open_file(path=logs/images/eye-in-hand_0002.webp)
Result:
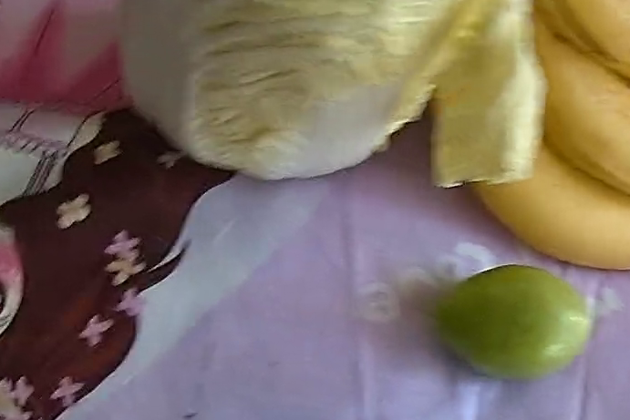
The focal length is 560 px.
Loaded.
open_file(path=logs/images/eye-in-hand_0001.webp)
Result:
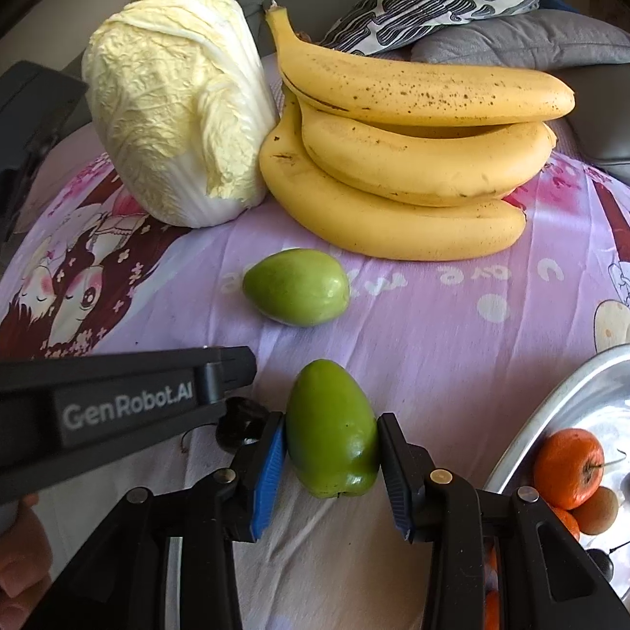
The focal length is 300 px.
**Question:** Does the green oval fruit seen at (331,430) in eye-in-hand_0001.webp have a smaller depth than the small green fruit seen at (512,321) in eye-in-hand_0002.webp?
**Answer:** yes

